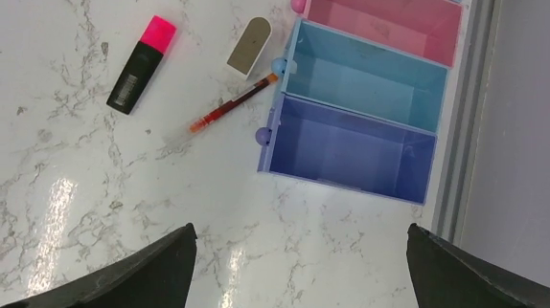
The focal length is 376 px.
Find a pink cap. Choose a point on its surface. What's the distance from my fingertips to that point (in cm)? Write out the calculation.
Where the fingertips would meet: pixel (299, 234), depth ≈ 14.9 cm
Pink cap: pixel (160, 33), depth ≈ 37.9 cm
Forward = object depth - fingertip depth = 37.9 - 14.9 = 23.0 cm
Right of the fingertips ≈ -14.6 cm
Down from the fingertips ≈ -17.2 cm
Straight-line distance = √(forward² + right² + down²) = √(23.0² + (-14.6)² + (-17.2)²) = 32.2 cm
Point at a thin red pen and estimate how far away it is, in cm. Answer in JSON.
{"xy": [228, 109], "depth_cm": 40.5}
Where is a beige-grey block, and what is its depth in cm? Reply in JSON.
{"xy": [251, 46], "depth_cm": 38.2}
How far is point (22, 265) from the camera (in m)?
0.36
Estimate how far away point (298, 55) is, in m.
0.43
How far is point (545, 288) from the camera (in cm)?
8.5
